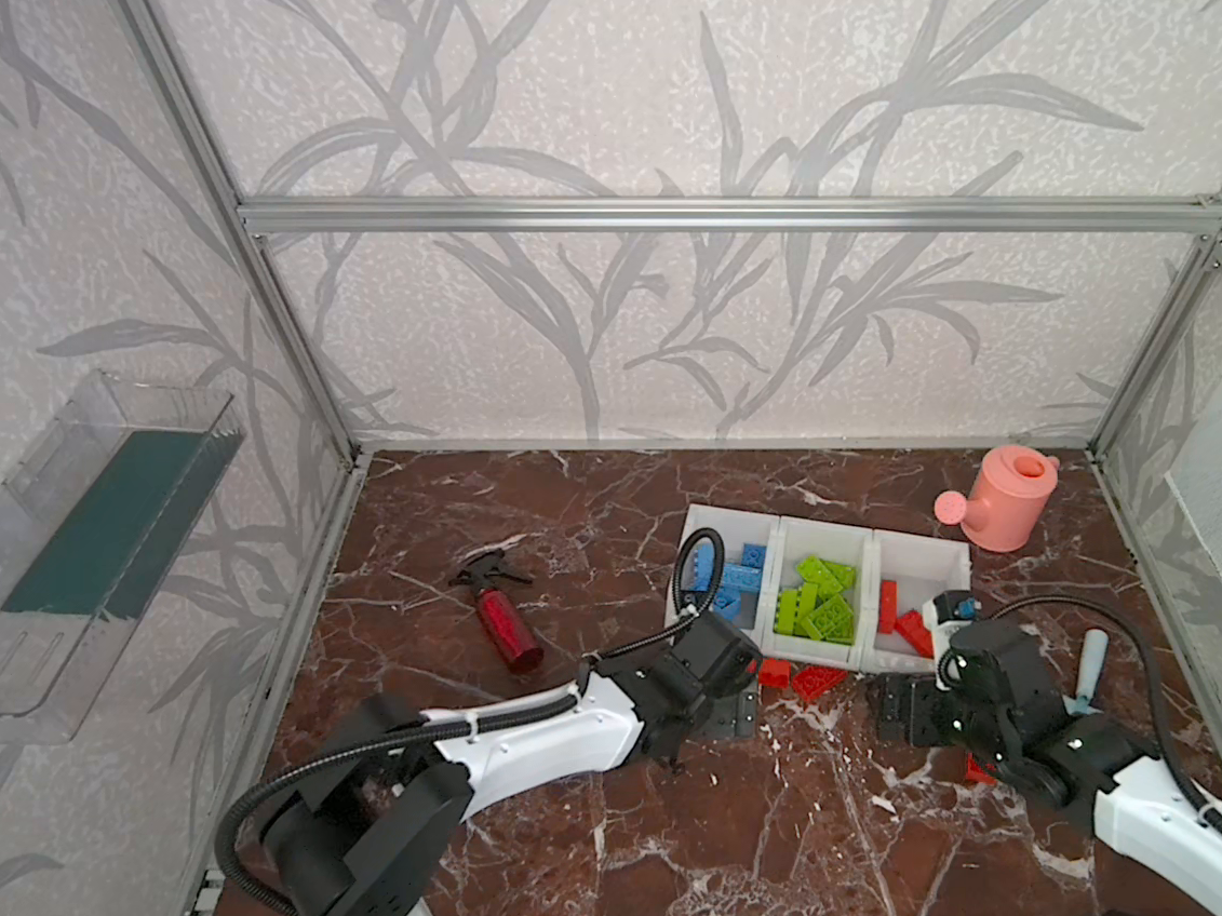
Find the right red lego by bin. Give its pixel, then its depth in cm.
(810, 684), 95.3 cm
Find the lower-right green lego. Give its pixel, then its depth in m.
(808, 624), 0.968 m
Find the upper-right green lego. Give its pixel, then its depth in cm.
(814, 569), 105.8 cm
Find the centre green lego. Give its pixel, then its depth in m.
(834, 620), 0.982 m
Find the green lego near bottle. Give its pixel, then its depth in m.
(788, 601), 1.017 m
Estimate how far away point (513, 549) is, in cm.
111.1
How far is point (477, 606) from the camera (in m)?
1.014
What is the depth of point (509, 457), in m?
1.228
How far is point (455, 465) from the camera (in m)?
1.219
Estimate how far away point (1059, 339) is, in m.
1.136
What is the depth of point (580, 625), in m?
1.030
